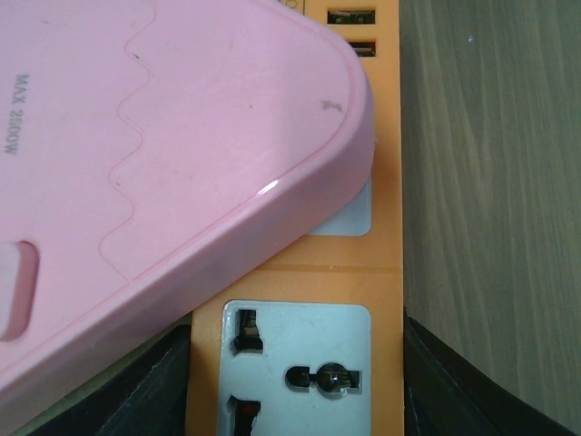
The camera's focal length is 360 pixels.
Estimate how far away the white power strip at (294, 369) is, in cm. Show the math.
True size ≈ 3.3 cm
Opposite edges: (220, 368), (370, 371)
Size in pixels = √((370 − 220)² + (371 − 368)²) = 150 px
Distance from the camera = focal length × true size / size in pixels = 360 × 3.3 / 150 = 7.9 cm
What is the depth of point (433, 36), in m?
0.15
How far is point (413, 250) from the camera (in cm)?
13.0
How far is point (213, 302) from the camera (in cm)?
8.0
